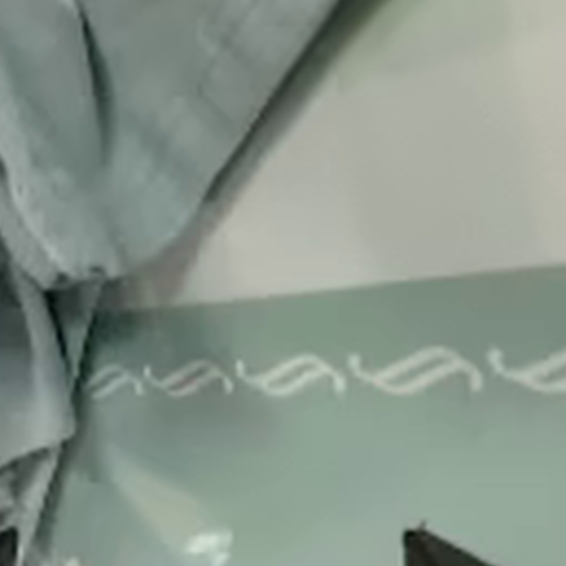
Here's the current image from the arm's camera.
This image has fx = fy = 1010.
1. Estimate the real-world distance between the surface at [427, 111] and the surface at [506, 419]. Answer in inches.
2.6 inches.
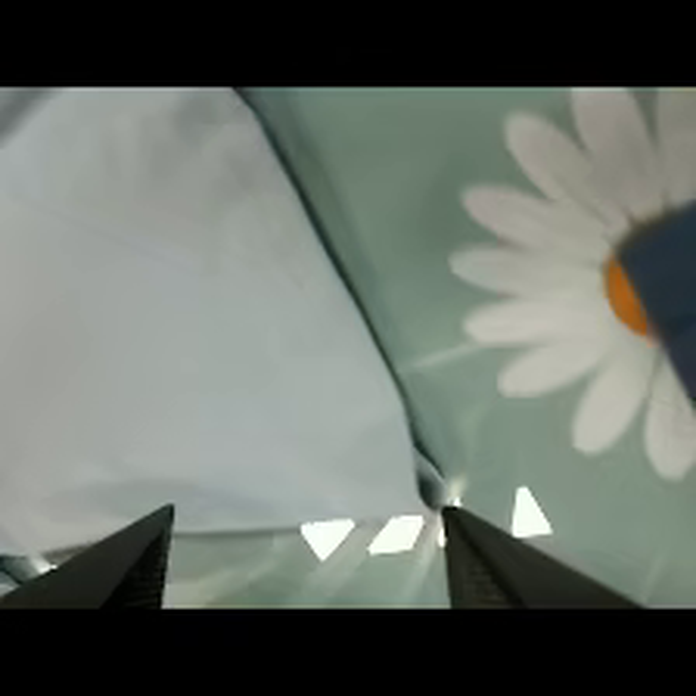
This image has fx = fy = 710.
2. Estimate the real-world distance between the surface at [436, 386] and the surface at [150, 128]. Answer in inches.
5.5 inches.
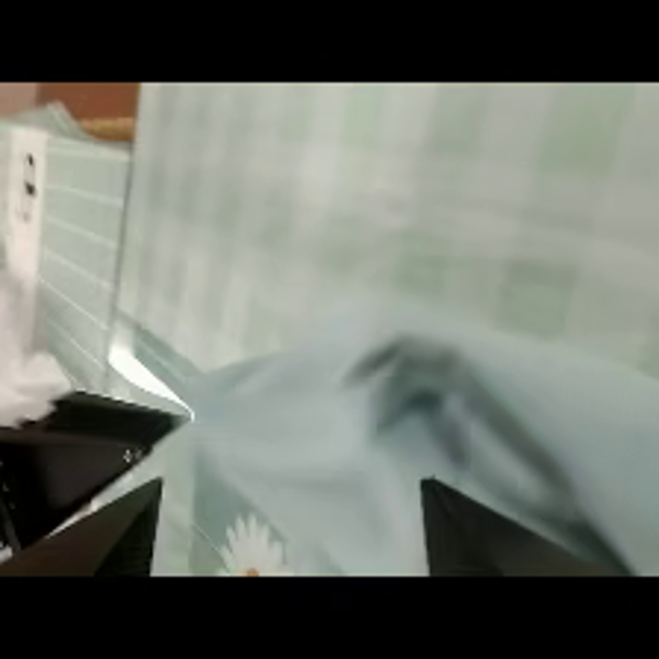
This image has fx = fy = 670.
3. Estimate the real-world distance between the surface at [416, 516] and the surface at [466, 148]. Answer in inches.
7.8 inches.
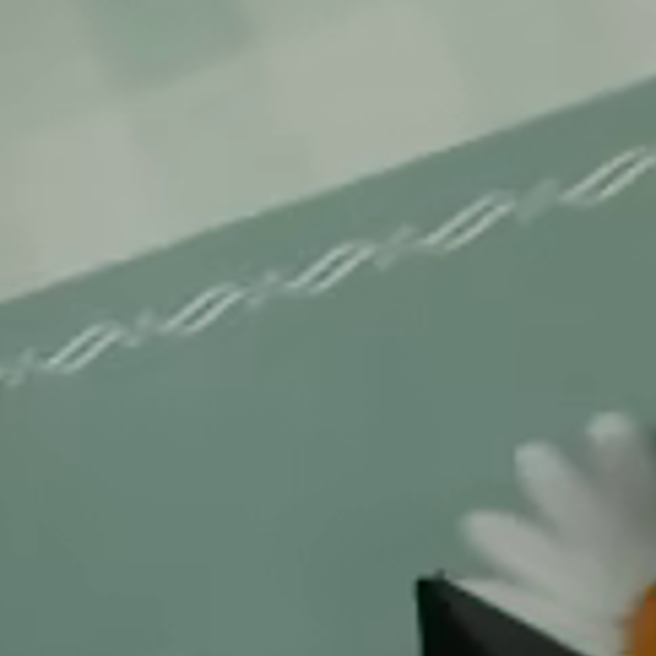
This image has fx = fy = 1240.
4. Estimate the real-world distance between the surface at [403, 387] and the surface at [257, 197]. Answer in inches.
2.4 inches.
